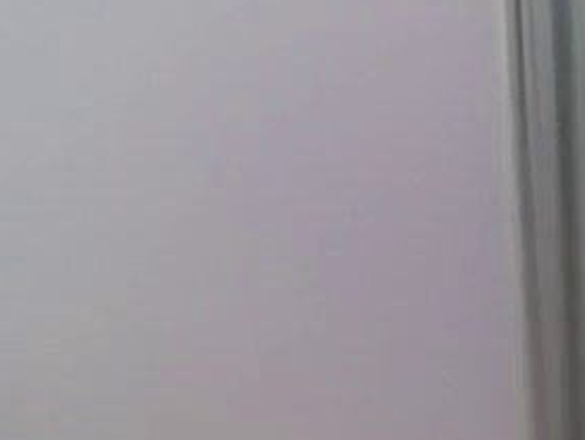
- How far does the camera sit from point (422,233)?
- Roughly 0.492 m from the viewpoint.
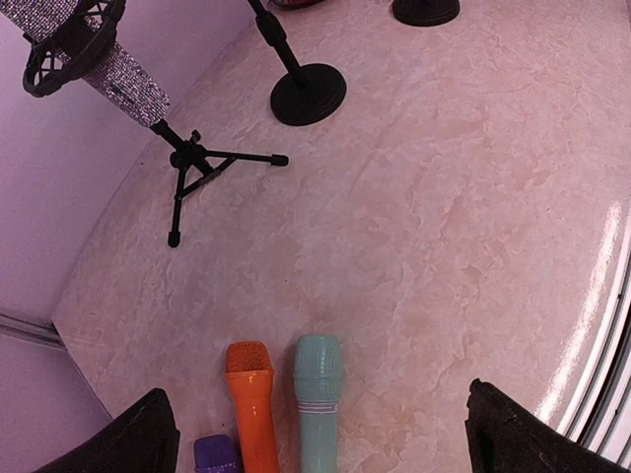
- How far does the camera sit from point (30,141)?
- Roughly 0.382 m from the viewpoint.
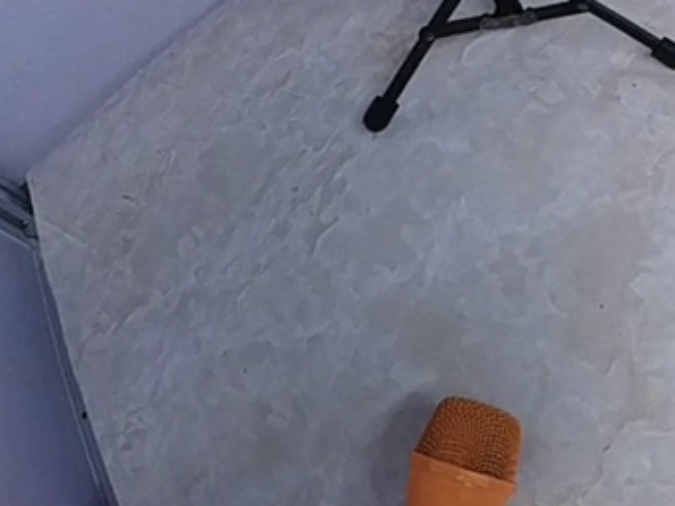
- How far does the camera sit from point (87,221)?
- Roughly 0.509 m from the viewpoint.
